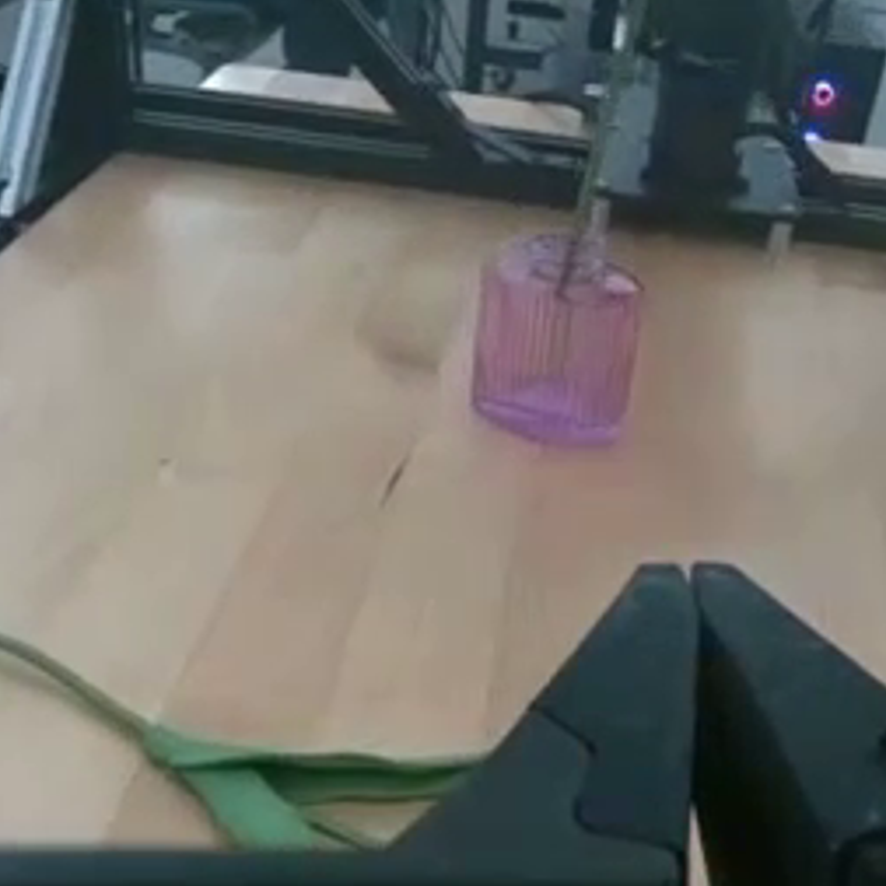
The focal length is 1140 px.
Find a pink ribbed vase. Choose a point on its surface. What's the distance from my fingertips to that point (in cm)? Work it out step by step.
Where the fingertips would meet: pixel (682, 631), depth ≈ 10.9 cm
Pink ribbed vase: pixel (558, 316), depth ≈ 45.1 cm
Forward = object depth - fingertip depth = 45.1 - 10.9 = 34.2 cm
Right of the fingertips ≈ -1.6 cm
Down from the fingertips ≈ -6.6 cm
Distance = √(forward² + right² + down²) = √(34.2² + (-1.6)² + (-6.6)²) = 34.9 cm
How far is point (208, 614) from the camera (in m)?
0.369
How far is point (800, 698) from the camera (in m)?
0.077
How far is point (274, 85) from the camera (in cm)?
74.5
